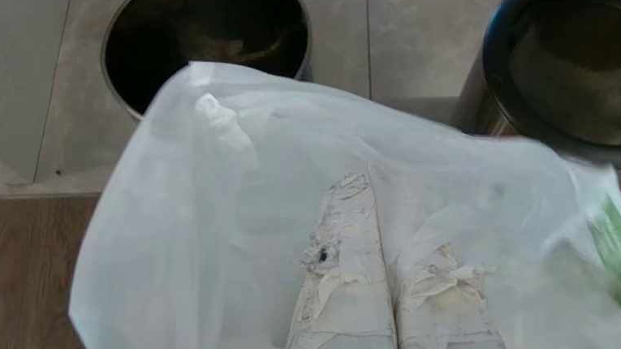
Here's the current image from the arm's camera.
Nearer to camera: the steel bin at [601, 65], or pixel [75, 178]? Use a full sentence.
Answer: Between the steel bin at [601, 65] and pixel [75, 178], the one closer to the camera is the steel bin at [601, 65].
